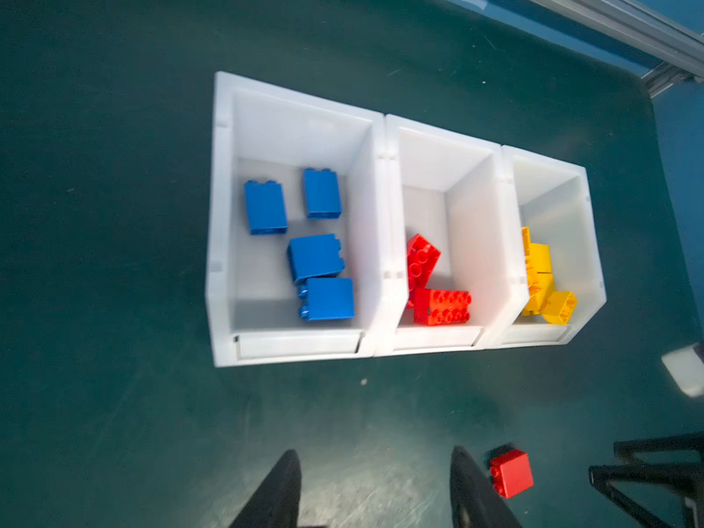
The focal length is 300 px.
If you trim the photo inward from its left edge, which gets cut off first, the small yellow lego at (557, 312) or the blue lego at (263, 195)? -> The blue lego
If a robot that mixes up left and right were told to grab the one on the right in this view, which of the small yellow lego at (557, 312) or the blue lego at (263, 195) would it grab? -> The blue lego
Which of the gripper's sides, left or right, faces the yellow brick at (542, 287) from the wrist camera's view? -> Right
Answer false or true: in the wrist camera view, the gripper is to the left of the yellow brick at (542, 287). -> True
